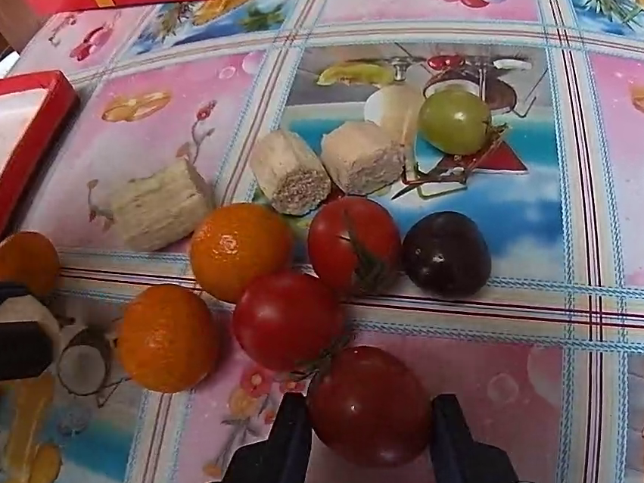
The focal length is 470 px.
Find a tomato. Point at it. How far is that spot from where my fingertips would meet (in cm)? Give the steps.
Where the fingertips would meet: at (370, 415), depth ≈ 12.9 cm
Tomato: at (370, 406), depth ≈ 10.4 cm
Ahead = object depth - fingertip depth = 10.4 - 12.9 = -2.5 cm
Right of the fingertips ≈ 0.0 cm
Down from the fingertips ≈ -0.9 cm
Distance = √(ahead² + right² + down²) = √((-2.5)² + 0.0² + (-0.9)²) = 2.7 cm
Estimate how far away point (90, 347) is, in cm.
17.0
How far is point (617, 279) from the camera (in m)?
0.15
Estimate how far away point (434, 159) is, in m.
0.18
